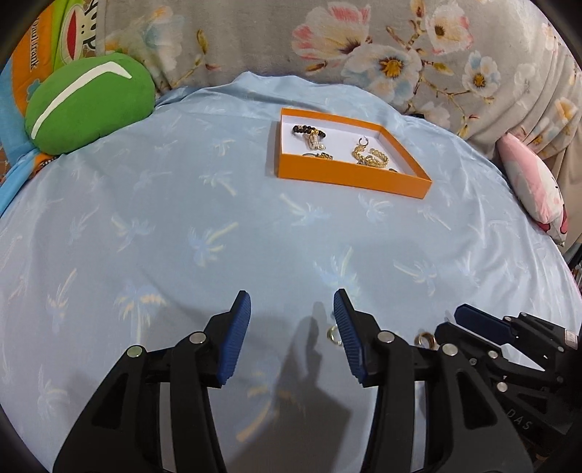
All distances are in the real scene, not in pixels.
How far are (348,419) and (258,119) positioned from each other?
0.454 m

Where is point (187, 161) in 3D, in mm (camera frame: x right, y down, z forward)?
(-131, -95, 252)

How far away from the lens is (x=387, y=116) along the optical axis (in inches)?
17.06

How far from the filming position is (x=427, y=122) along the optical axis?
526 mm

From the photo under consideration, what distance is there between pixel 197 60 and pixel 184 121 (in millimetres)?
241

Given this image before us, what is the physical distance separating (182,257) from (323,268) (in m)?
0.108

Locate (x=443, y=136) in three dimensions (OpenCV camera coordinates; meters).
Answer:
(0.417, -0.275, 0.465)

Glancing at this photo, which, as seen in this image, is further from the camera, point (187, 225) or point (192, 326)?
point (187, 225)

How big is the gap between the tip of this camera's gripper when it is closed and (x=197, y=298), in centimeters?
6.2

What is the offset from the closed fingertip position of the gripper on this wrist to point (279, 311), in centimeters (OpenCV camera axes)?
(-0.7, 1.4, 0.9)

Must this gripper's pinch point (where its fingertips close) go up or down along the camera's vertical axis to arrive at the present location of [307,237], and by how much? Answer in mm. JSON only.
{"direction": "up", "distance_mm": 34}

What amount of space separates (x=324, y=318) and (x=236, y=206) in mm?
127

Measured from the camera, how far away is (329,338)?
0.130 m

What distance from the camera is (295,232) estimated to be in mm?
192

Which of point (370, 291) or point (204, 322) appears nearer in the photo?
point (204, 322)

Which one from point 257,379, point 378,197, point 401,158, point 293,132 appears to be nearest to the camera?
point 257,379

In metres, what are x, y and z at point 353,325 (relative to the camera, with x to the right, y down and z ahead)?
(0.026, 0.037, 0.086)

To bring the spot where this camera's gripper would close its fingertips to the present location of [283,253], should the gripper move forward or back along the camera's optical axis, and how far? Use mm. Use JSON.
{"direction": "forward", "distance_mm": 43}

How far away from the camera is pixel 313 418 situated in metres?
0.093

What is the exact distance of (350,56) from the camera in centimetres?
40.5

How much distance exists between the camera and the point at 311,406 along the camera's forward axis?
9.9 cm

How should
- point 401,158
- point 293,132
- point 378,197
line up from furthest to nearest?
point 293,132 → point 401,158 → point 378,197

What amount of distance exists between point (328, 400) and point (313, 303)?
6.6cm

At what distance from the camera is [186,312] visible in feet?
0.417

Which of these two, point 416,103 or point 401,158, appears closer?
point 401,158

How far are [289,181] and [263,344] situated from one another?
0.179 meters

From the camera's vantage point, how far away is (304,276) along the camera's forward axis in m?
0.161
